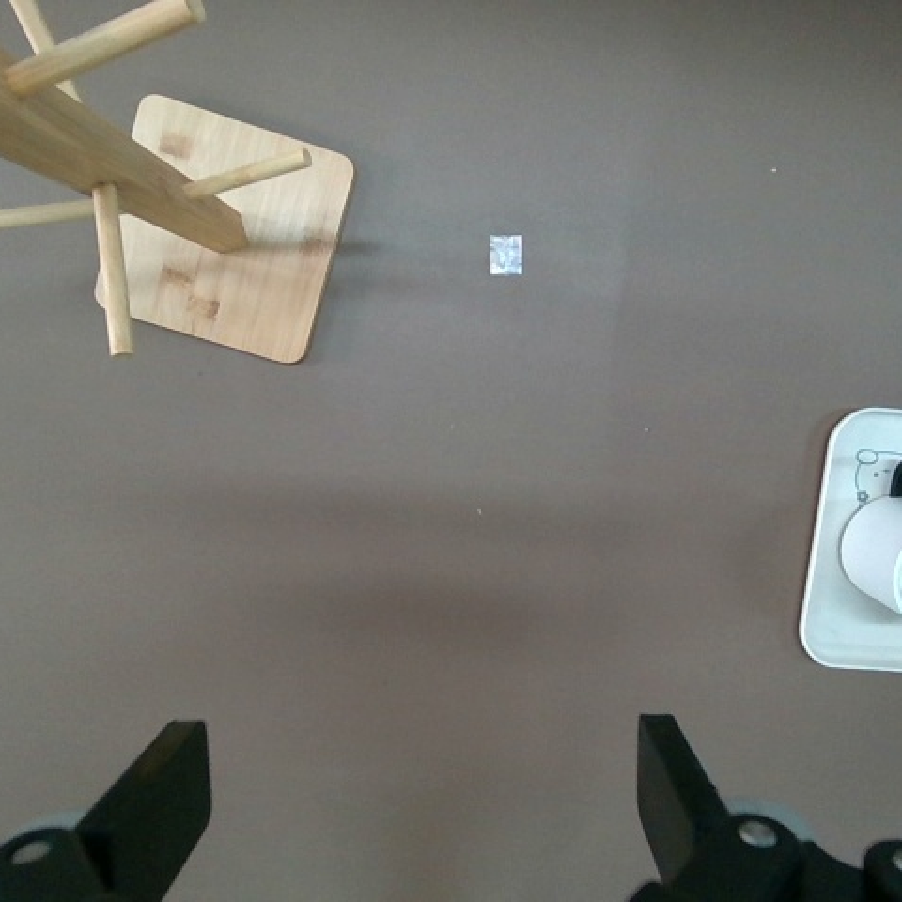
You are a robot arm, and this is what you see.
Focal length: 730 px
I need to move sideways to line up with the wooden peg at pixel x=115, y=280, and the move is 14.6 cm left.
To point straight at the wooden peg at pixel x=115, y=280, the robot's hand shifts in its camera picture up.
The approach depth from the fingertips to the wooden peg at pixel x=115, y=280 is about 16.3 cm.
